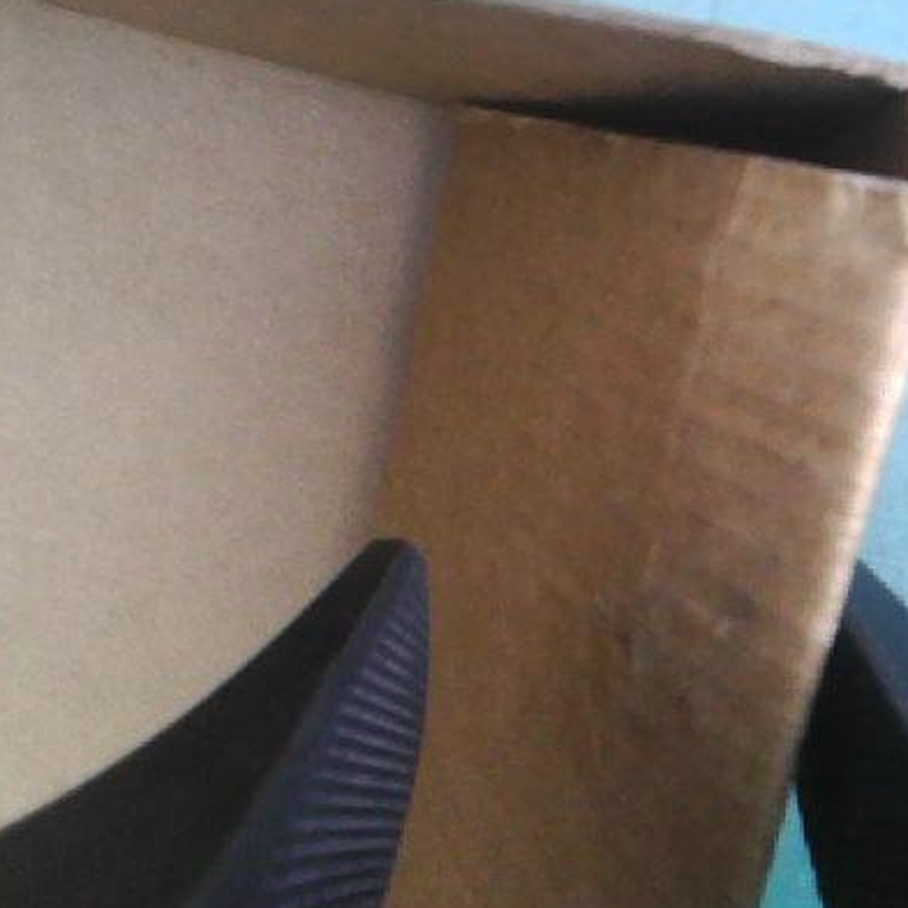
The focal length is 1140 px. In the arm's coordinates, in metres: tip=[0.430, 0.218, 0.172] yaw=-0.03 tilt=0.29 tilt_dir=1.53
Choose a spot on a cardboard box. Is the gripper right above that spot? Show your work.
Cardboard box: at (271, 257)
Spot straight below the gripper: (600, 473)
Error right in the picture: about -0.057 m
Error up in the picture: about 0.036 m
Picture right, in the arm's axes = (cos(yaw), sin(yaw)) = (cos(-0.03), sin(-0.03)) = (1.000, -0.030)
Picture up, in the arm's axes = (-sin(yaw), cos(yaw)) = (0.030, 1.000)
Move = error right * picture right + error up * picture up = -0.057 * (1.000, -0.030) + 0.036 * (0.030, 1.000) = (-0.056, 0.038) m
Target = tip + move = (0.430, 0.218) + (-0.056, 0.038) = (0.374, 0.256) m
Distance to move = sqrt((-0.056)^2 + 0.038^2) = 0.068 m
Lined up (within 0.02 m)? 0.068 >= 0.02, so no
